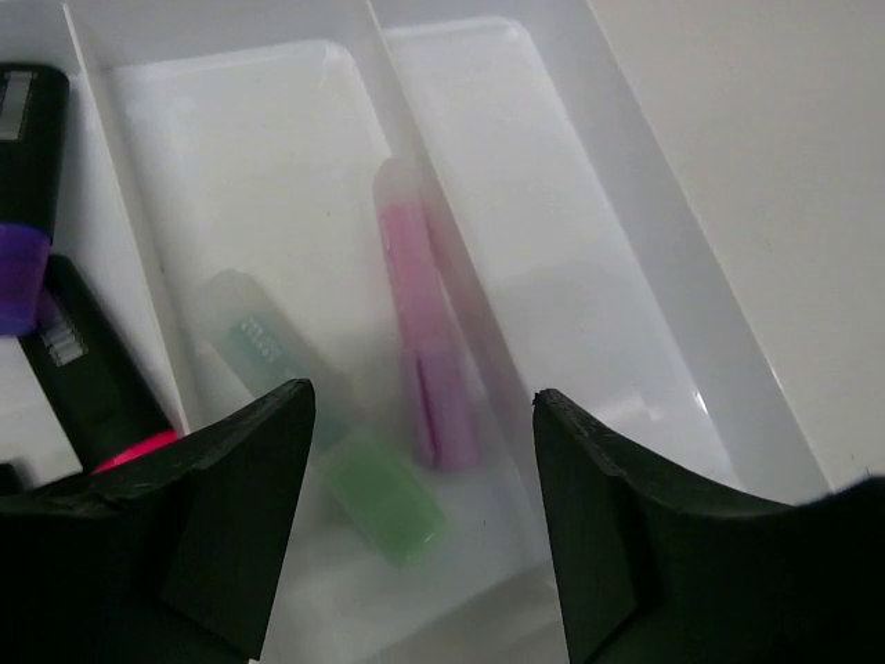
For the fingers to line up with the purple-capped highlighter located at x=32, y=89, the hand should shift 13.8 cm left.
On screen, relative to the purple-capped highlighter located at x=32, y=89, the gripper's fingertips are lower.
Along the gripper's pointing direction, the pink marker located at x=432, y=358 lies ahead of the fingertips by 4.2 cm.
